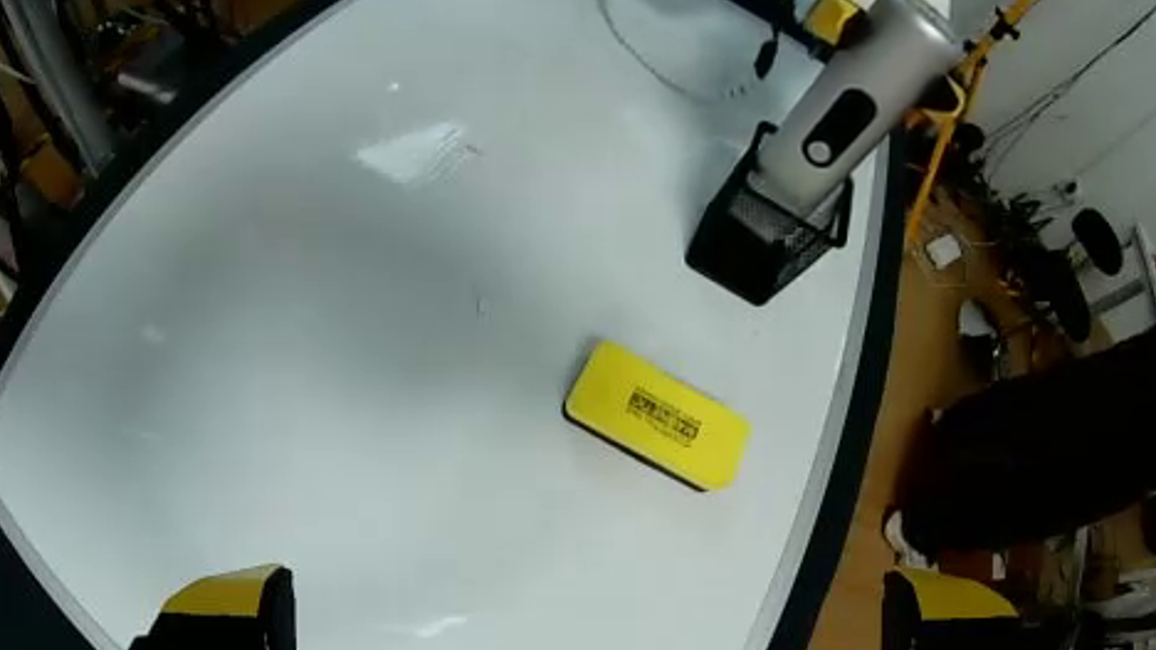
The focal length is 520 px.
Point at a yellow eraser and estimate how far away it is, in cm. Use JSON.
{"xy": [621, 396], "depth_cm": 30.1}
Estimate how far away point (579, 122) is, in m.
0.399
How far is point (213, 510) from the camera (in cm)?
23.8
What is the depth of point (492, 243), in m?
0.341
